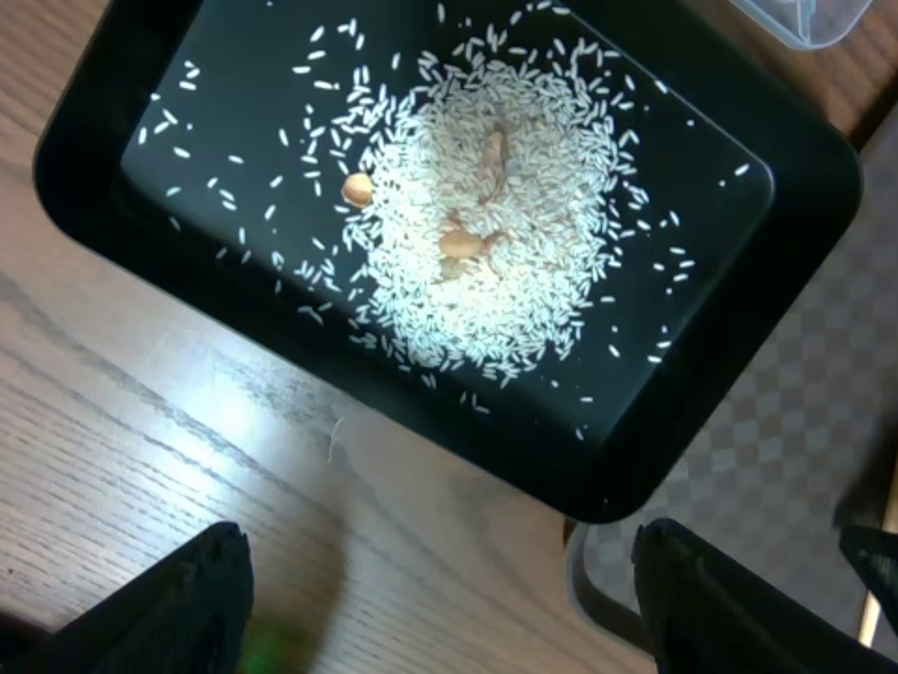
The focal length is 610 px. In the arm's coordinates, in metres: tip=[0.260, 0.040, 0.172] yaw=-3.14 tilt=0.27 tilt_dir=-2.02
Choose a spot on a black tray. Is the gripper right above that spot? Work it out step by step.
Black tray: at (767, 216)
Where the gripper would land: (386, 326)
Offset right in the picture ≈ 0.174 m
Offset up in the picture ≈ 0.051 m
Picture right, in the arm's axes = (cos(yaw), sin(yaw)) = (cos(-3.14), sin(-3.14)) = (-1.000, -0.002)
Picture up, in the arm's axes = (-sin(yaw), cos(yaw)) = (0.002, -1.000)
Move = offset right · picture right + offset up · picture up = 0.174 · (-1.000, -0.002) + 0.051 · (0.002, -1.000) = (-0.174, -0.051) m
Goal = tip + move = (0.260, 0.040) + (-0.174, -0.051) = (0.086, -0.011) m
Length of the move = √((-0.174)² + (-0.051)²) = 0.181 m
Lined up (within 0.02 m)? 0.181 ≥ 0.02, so no
